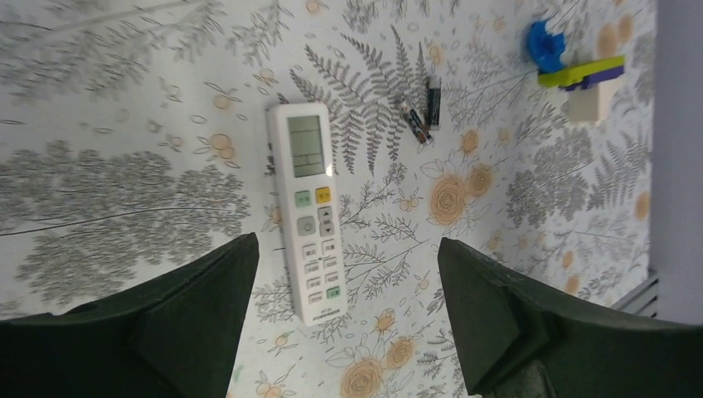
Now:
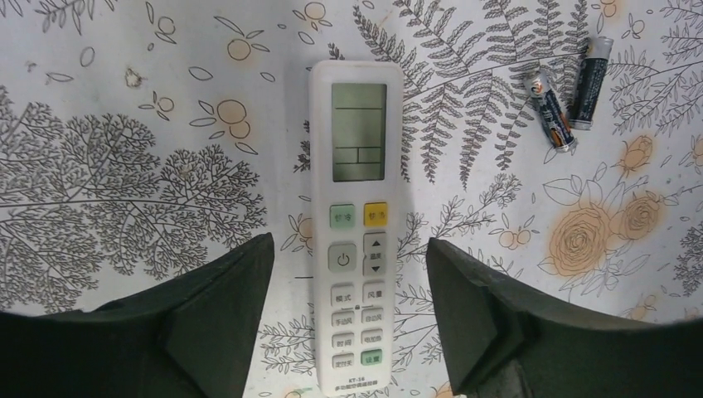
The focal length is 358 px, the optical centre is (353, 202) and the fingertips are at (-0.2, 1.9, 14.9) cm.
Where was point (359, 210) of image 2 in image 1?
[313, 193]
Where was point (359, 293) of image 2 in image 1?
[320, 249]
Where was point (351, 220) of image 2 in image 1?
[309, 201]
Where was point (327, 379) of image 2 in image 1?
[306, 313]
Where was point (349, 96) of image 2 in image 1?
[298, 124]
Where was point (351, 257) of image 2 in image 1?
[312, 224]
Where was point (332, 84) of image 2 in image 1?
[287, 118]
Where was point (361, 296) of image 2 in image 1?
[321, 250]
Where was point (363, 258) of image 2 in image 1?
[319, 224]
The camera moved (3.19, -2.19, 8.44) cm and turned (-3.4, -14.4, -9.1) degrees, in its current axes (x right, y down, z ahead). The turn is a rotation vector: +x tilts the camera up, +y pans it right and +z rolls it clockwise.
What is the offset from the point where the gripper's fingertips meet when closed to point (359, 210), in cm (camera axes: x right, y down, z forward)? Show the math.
In image 1: (313, 193)
Lens distortion: small
Without the rotation = (313, 193) rotated by (3.4, 14.4, 9.1) degrees = (407, 173)
Parallax in x = 407 - 359 = 48 px
Pixels from centre = 407 - 353 = 54 px
Depth = (focal length × move right - pixels from centre × move ahead) / parallax = (358 × 3.19 - 54 × 8.44) / 48 = (1142.02 - 455.76) / 48 = 686.26 / 48 = 14.3 cm
Right of the camera = (x - centre x) × depth / focal length = (359 - 353) × 14.3 / 358 = 0.2 cm
Down from the camera = (y - centre y) × depth / focal length = (210 - 202) × 14.3 / 358 = 0.3 cm
From the fingertips = (right, down, depth) - fingertips = (0.2, 0.3, 14.3) - (-0.2, 1.9, 14.9) = (0.4, -1.6, -0.6) cm
If I closed now, would that point be between the fingertips? maybe
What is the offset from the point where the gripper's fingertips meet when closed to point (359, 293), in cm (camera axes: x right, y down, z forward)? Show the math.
In image 1: (320, 249)
Lens distortion: small
Without the rotation = (320, 249) rotated by (3.4, 14.4, 9.1) degrees = (405, 229)
Parallax in y = 229 - 293 = -64 px
Pixels from centre = 229 - 202 = 27 px
Depth = (focal length × move down - pixels from centre × move ahead) / parallax = (358 × (-2.19) - 27 × 8.44) / (-64) = (-784.02 - 227.88) / (-64) = -1011.9 / (-64) = 15.8 cm
Right of the camera = (x - centre x) × depth / focal length = (359 - 353) × 15.8 / 358 = 0.3 cm
Down from the camera = (y - centre y) × depth / focal length = (293 - 202) × 15.8 / 358 = 4.0 cm
From the fingertips = (right, down, depth) - fingertips = (0.3, 4.0, 15.8) - (-0.2, 1.9, 14.9) = (0.5, 2.1, 0.9) cm
If I closed now, would that point be between the fingertips? no
